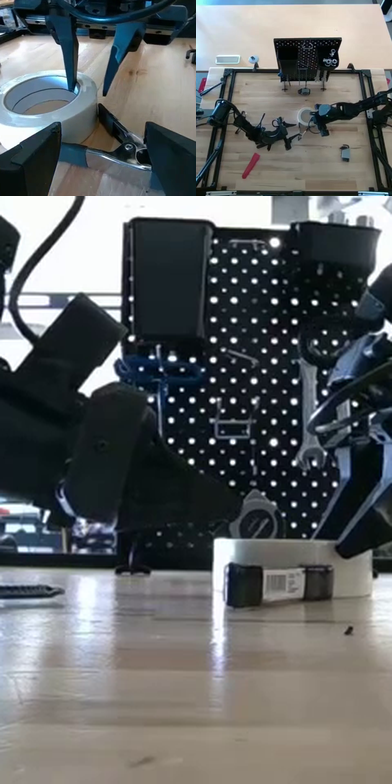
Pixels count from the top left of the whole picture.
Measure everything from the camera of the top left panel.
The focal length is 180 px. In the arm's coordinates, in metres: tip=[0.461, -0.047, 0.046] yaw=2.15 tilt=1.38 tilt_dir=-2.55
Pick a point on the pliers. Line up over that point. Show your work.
Pliers: pixel (123, 149)
Going straight down, the gripper lands at: (106, 182)
Gap right in the image ≈ 0.014 m
Gap up in the image ≈ 0.012 m
Image right, in the arm's axes = (cos(yaw), sin(yaw)) = (cos(2.15), sin(2.15)) = (-0.547, 0.837)
Image up, in the arm's axes = (-sin(yaw), cos(yaw)) = (-0.837, -0.547)
Move = gap right * image right + gap up * image up = 0.014 * (-0.547, 0.837) + 0.012 * (-0.837, -0.547) = (-0.018, 0.005) m
Goal = tip + move = (0.461, -0.047) + (-0.018, 0.005) = (0.443, -0.042) m
Distance to move = sqrt((-0.018)^2 + 0.005^2) = 0.019 m
Lined up already (within 0.02 m)? 0.019 < 0.02, so yes
